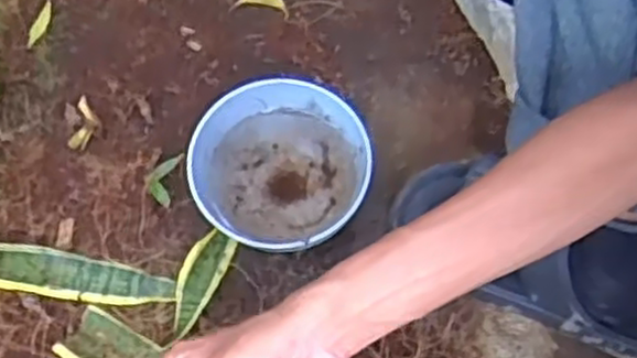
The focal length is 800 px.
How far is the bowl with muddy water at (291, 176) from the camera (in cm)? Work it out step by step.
Edges: (186, 165), (373, 165)
Actual size ≈ 16.0 cm
Size in pixels = 373 − 186 = 187 px
Depth = focal length × actual size / size in pixels = 800 × 16.0 / 187 = 68.4 cm
